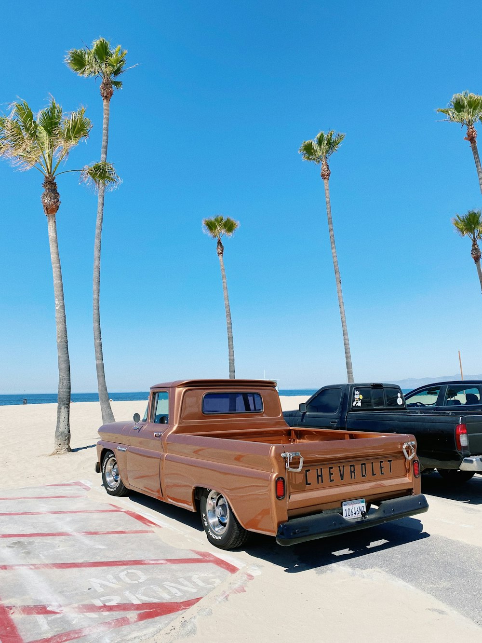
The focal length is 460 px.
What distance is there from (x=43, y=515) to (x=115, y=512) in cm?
102

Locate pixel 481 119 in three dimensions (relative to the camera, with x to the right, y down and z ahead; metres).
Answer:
(11.20, -9.39, 21.47)

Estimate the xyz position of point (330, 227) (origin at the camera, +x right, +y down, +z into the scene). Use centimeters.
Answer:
(466, -485, 2389)

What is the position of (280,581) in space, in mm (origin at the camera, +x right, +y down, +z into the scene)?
(338, 2207, 3914)

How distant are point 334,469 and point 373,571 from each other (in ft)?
3.02

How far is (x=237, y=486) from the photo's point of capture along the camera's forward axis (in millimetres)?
4246

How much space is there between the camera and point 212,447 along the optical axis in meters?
4.68

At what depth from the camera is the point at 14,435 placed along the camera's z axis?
18047 mm

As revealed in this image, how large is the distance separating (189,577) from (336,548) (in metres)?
1.63

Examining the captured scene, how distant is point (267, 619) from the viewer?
3.24 metres

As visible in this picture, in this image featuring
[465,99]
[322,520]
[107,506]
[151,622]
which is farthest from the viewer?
[465,99]

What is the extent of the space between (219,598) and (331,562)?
4.35ft

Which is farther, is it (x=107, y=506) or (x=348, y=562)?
(x=107, y=506)

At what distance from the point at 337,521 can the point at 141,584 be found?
177 cm

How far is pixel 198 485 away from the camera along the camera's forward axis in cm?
480

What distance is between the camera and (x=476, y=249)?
94.4 ft

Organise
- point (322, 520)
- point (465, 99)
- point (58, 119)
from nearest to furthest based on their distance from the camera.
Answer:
point (322, 520) < point (58, 119) < point (465, 99)

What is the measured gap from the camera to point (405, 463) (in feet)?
16.5

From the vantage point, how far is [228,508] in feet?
14.7

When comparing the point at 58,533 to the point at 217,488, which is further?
the point at 58,533

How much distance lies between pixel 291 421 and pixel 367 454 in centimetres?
453

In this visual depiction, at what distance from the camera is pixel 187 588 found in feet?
12.4
